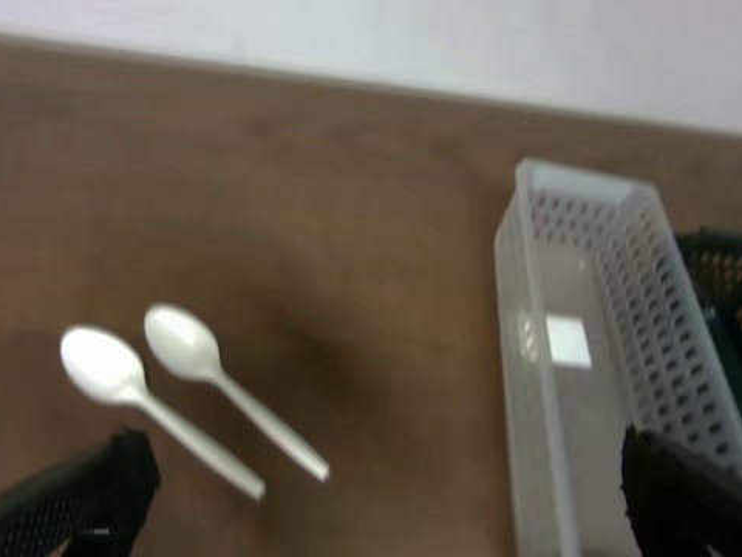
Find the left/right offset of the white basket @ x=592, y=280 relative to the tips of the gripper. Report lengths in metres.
right 0.199 meters
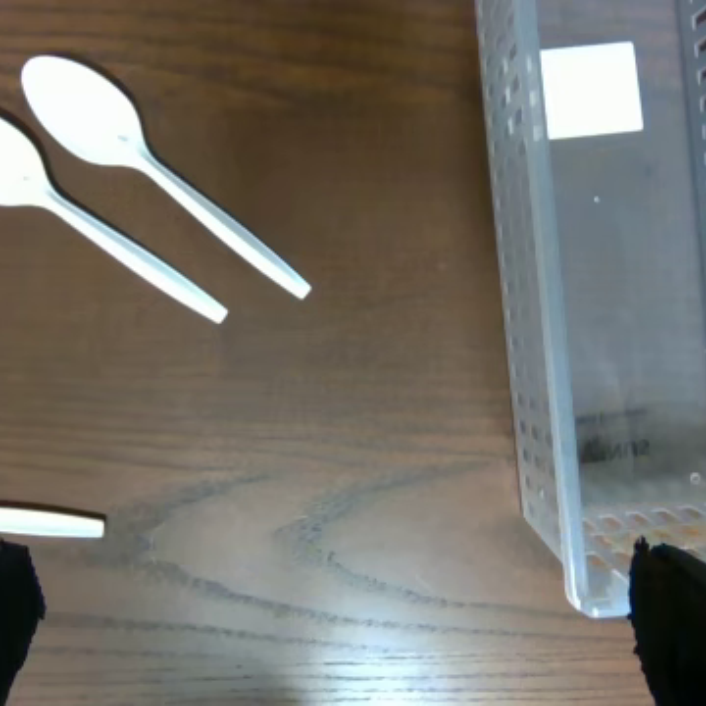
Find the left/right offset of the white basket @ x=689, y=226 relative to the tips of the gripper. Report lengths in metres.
right 0.184 meters
